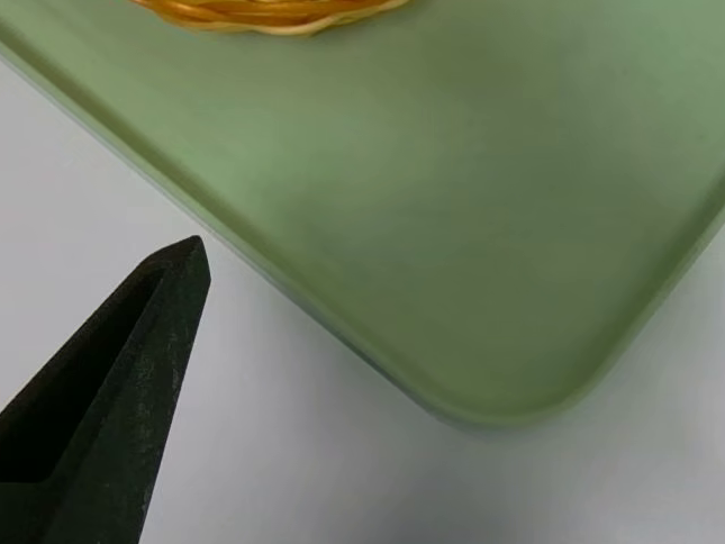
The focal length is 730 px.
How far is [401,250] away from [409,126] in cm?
3.8

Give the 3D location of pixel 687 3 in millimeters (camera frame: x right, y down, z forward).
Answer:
(98, -81, 214)

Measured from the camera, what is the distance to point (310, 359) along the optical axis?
216mm

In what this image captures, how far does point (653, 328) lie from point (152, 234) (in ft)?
0.499

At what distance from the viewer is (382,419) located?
209 millimetres

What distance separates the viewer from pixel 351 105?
0.226 meters

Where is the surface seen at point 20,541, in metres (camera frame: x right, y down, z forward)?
(-0.030, 0.024, 0.067)

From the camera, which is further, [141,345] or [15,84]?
[15,84]

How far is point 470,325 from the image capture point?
20.8cm

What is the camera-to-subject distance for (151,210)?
0.760 ft

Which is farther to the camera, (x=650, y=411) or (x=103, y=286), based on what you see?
(x=103, y=286)

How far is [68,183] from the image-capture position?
23.8 cm

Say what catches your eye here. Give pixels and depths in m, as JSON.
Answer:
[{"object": "green tray", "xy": [506, 221], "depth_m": 0.212}]

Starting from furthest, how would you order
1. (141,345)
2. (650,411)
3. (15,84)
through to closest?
(15,84) → (650,411) → (141,345)

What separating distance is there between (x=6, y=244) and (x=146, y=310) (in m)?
0.160

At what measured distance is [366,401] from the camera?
8.30 inches

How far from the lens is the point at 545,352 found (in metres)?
0.204

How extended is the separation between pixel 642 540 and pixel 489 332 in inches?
2.78
